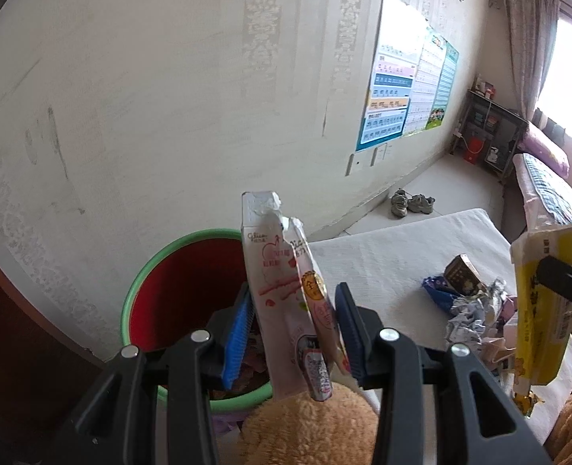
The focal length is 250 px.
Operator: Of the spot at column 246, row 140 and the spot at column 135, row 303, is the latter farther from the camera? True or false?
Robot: false
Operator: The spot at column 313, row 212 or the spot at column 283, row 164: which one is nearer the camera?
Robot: spot at column 283, row 164
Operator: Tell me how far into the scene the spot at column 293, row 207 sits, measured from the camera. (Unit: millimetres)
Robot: 728
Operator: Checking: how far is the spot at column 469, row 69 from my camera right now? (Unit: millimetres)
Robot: 1325
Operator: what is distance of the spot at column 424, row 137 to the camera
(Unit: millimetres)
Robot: 1254
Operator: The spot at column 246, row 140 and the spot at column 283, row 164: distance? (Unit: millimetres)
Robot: 141
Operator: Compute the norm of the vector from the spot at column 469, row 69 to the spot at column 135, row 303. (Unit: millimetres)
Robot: 2592
